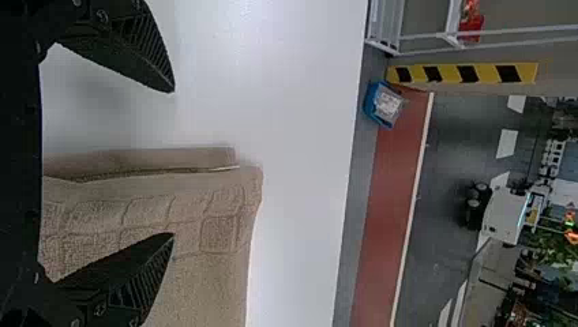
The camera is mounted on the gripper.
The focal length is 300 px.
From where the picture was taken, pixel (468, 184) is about four hundred twenty-eight centimetres away.
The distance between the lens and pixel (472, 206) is four hundred twenty-seven centimetres.
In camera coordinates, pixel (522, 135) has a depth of seven hundred eighteen centimetres.
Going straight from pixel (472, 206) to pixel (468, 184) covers thirty-two centimetres.
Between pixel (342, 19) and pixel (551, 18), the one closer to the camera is pixel (342, 19).
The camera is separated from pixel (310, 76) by thirty centimetres.
